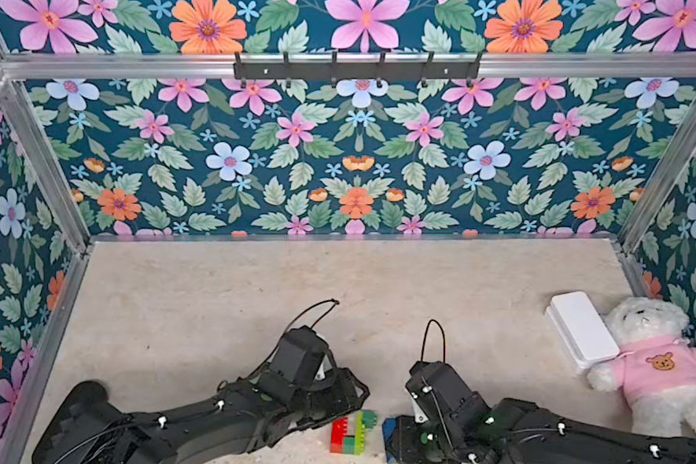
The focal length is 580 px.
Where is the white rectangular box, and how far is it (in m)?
(580, 330), 1.025 m
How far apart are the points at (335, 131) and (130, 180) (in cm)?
41.8
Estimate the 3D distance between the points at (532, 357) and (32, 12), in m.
1.001
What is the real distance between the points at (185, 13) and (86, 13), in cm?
15.4
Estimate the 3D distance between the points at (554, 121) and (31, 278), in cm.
101.9
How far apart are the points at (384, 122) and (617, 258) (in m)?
0.579
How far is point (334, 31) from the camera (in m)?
0.921
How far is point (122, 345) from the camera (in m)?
1.067
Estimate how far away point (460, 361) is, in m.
1.041
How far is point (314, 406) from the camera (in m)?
0.791
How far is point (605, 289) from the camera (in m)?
1.142
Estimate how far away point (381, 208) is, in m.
1.209
